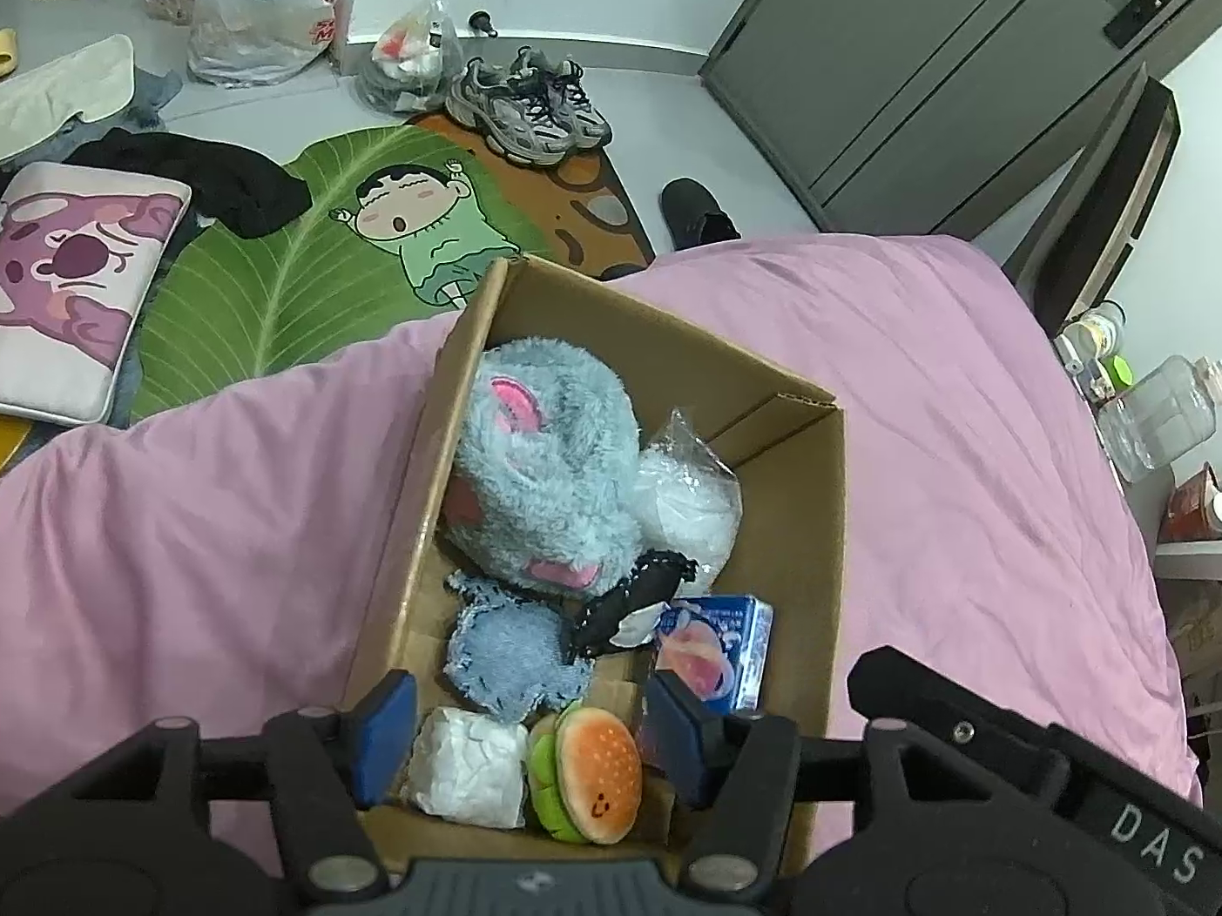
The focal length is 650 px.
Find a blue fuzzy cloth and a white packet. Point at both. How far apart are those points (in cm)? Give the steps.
Blue fuzzy cloth: at (511, 652), depth ≈ 23.8 cm
White packet: at (465, 761), depth ≈ 22.2 cm
Gap across the image ≈ 4.1 cm
Depth gap = 23.8 - 22.2 = 1.6 cm
Total distance = √(gap across the image² + depth gap²) = √(4.1² + 1.6²) = 4.4 cm
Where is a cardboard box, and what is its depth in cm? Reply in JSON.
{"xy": [798, 560], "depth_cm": 24.8}
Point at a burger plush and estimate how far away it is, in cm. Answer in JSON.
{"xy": [589, 772], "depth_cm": 22.3}
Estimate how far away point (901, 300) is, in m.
0.431
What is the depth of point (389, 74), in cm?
87.2
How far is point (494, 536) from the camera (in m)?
0.231
